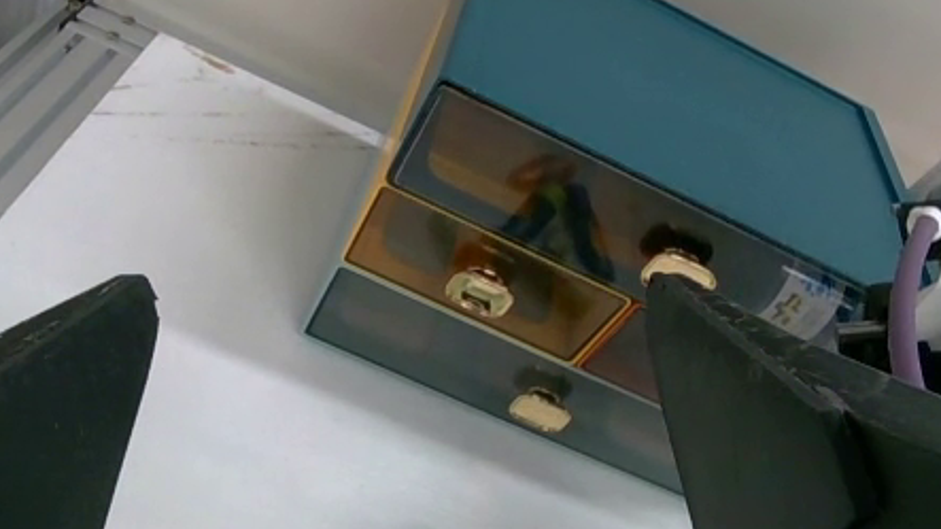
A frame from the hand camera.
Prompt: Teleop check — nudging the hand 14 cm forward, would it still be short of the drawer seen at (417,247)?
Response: Yes

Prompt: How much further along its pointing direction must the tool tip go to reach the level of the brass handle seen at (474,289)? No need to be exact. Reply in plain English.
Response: Close to 18 cm.

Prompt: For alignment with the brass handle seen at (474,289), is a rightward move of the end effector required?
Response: Yes

